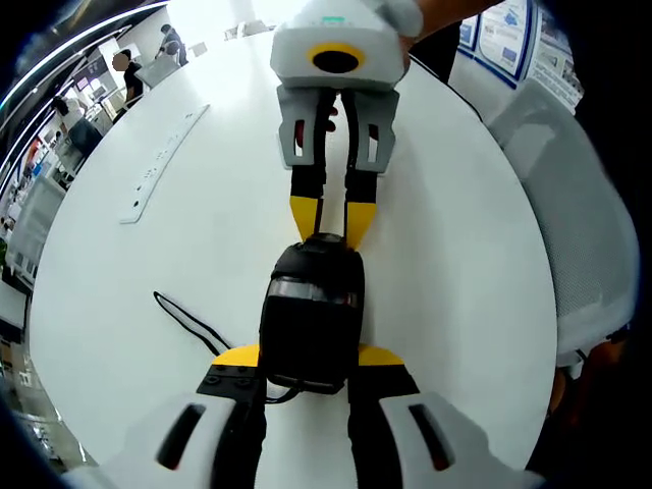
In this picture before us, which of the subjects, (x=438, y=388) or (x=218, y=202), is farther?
(x=218, y=202)

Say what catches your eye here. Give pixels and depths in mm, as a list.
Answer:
- black tape measure [311, 316]: 81 mm

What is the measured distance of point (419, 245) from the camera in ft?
0.59

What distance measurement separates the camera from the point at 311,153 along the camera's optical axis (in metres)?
0.14

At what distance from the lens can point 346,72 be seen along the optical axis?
9.0cm

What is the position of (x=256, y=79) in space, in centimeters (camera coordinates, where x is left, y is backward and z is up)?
(14.1, -37.3, 39.5)

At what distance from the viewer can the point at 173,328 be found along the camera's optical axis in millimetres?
156

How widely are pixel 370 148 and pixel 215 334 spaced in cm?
18.6

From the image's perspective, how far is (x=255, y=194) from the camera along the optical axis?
0.21 meters

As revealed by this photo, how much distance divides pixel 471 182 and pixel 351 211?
0.19 metres

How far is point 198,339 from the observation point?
0.499ft

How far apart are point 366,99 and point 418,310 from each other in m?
0.16

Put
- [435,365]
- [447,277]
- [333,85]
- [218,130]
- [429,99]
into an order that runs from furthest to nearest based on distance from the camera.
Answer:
[429,99] > [218,130] > [447,277] > [435,365] > [333,85]

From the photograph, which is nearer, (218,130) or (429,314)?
(429,314)

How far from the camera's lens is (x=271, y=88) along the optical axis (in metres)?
0.34

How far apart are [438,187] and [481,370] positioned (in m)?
0.20

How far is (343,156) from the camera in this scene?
0.23 m

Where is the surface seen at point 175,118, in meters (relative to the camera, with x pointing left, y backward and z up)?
(0.309, -0.331, 0.286)
